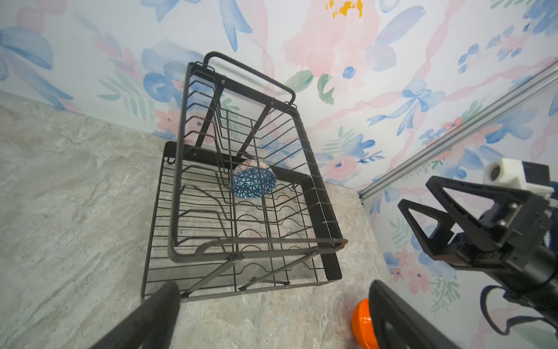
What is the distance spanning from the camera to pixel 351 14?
1.197ft

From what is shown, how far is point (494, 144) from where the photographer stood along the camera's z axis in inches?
22.88

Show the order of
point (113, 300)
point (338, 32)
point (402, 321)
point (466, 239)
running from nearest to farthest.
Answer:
point (402, 321) < point (466, 239) < point (113, 300) < point (338, 32)

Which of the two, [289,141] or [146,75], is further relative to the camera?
[289,141]

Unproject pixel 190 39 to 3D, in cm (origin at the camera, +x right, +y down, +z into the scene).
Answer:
(-15.4, -23.8, 35.5)

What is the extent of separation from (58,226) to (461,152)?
102.6 cm

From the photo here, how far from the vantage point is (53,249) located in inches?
11.47

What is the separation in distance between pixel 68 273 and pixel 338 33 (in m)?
0.595

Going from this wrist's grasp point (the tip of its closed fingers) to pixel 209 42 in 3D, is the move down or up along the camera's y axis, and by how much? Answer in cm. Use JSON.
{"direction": "up", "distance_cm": 28.9}

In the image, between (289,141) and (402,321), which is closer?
(402,321)

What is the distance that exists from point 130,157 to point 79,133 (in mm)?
96

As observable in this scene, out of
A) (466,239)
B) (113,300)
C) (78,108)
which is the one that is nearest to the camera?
(466,239)

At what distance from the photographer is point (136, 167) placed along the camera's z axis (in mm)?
416

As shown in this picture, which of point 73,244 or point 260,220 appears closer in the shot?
point 73,244

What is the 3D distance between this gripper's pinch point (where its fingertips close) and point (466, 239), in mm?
272

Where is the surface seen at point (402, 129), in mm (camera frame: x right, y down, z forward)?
(408, -149, 622)

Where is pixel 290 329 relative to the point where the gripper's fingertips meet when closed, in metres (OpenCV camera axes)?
(0.035, 0.246, 0.320)

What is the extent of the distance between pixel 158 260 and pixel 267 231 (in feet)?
0.751

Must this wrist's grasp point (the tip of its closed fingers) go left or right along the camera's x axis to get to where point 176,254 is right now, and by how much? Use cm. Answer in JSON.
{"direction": "left", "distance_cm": 7.7}

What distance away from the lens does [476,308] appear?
0.550m

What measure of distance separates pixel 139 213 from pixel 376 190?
85.1 centimetres

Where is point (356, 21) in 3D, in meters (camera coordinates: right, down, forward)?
(0.157, -0.283, 0.375)

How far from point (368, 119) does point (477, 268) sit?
43.6 centimetres

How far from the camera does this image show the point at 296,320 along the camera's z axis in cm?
42.9

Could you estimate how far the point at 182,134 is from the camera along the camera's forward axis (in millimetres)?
216

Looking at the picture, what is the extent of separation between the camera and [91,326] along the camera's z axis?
272 mm

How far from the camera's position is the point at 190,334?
324mm
